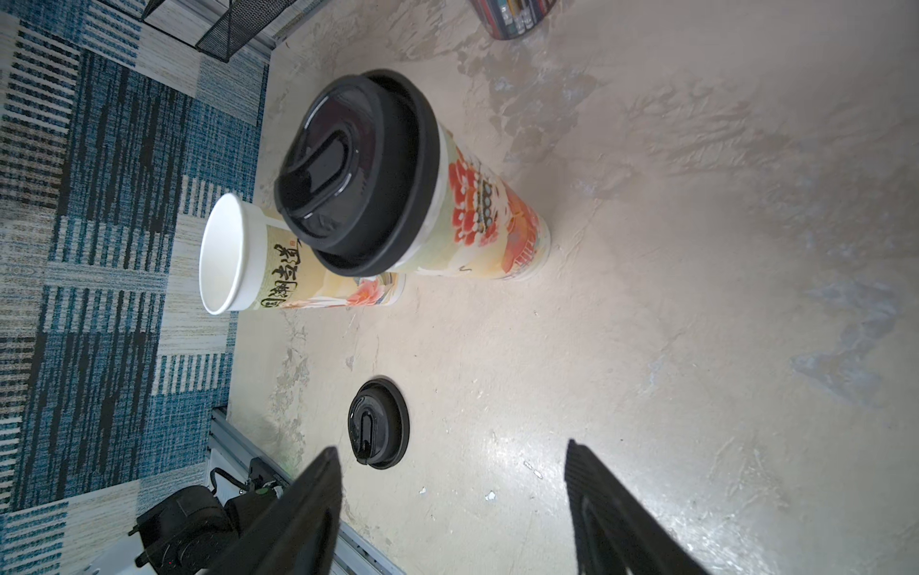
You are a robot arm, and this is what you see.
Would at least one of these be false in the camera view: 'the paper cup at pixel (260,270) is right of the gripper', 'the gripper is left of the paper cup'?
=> Yes.
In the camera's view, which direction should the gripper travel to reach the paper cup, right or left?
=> Left.
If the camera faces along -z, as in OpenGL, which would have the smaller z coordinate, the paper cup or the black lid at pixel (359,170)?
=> The paper cup.
